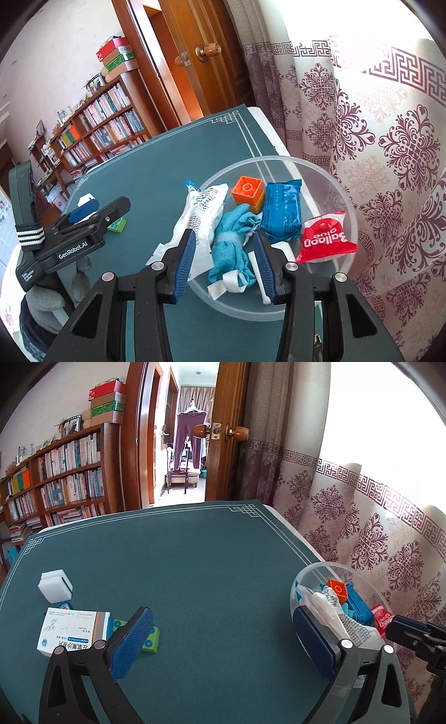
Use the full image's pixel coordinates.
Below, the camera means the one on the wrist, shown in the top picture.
Query: What's the range from the camera to the white wrapper near (203, 211)?
Result: Roughly 19.0 cm from the viewpoint.
Query: Distance of the red glue packet near (326, 242) from camera < 7 cm? Write 1 for yes and 0 for no.
Result: 0
Query: Distance of point (137, 91) from the lens?
Result: Around 104.4 cm.
Query: How far apart, point to point, are the teal cloth near (234, 247) and point (326, 177)?
Result: That's roughly 15.4 cm.
Query: What's the camera depth reading for the blue packet near (282, 214)?
Result: Its depth is about 18.8 cm.
Query: Tell me how far into the scene the orange block near (247, 189) sits, measured from the camera.
Result: Roughly 22.7 cm.
